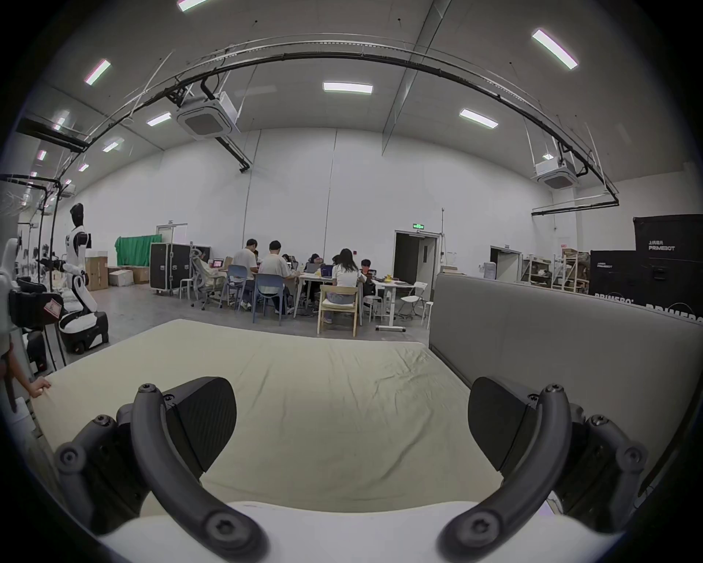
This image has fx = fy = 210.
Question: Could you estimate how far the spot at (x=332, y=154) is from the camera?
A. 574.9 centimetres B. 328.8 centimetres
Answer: A.

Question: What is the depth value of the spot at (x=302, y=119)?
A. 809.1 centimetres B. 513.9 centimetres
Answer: B.

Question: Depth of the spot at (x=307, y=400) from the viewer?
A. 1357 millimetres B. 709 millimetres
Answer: B.

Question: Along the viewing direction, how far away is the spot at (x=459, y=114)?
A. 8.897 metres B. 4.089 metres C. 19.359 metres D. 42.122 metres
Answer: B.

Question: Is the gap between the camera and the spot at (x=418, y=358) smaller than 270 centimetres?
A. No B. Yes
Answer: B.

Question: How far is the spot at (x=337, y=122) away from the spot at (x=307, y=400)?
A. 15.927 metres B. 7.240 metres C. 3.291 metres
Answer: B.

